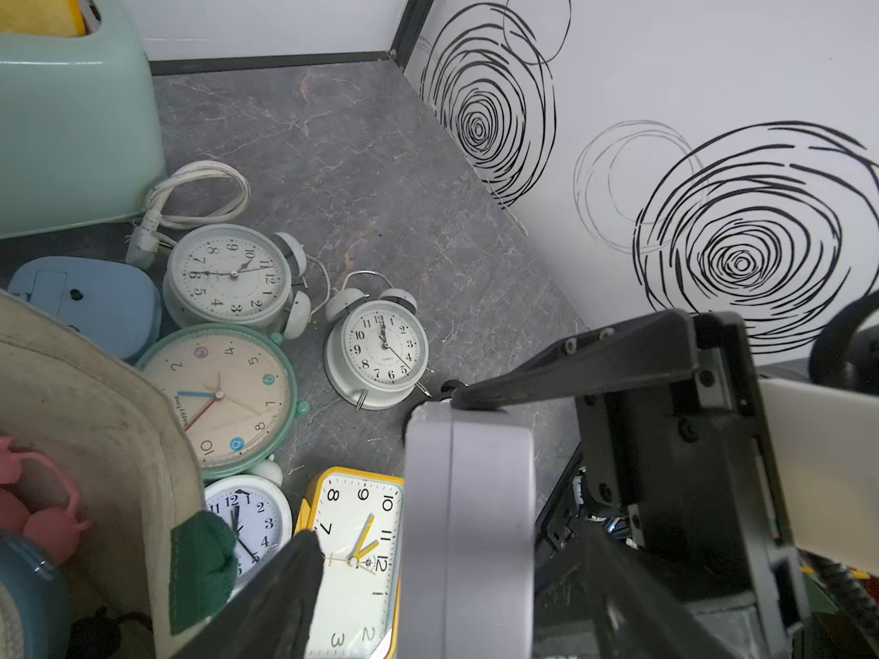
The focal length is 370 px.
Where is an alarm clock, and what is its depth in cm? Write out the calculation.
Pixel: (222, 372)
Edge pixels: (192, 326), (270, 453)
Span in pixels = √((270 - 192)² + (453 - 326)²) = 149 px
Physical span ≈ 12.3 cm
Distance from the camera = focal length · physical span / span in pixels = 370 · 12.3 / 149 = 30.5 cm
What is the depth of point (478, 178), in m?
0.701
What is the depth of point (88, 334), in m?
0.291
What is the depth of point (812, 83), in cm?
43.7
